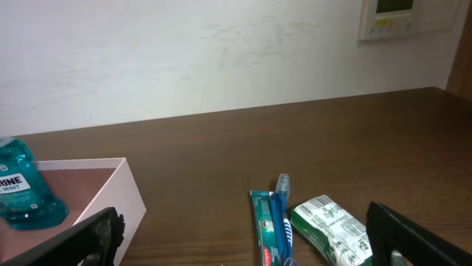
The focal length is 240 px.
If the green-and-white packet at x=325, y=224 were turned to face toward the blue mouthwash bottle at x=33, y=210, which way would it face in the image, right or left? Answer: Left.
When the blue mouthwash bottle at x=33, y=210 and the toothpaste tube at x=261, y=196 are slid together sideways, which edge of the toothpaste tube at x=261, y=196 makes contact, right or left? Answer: Left.
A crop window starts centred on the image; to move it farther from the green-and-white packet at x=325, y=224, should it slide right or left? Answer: Left.
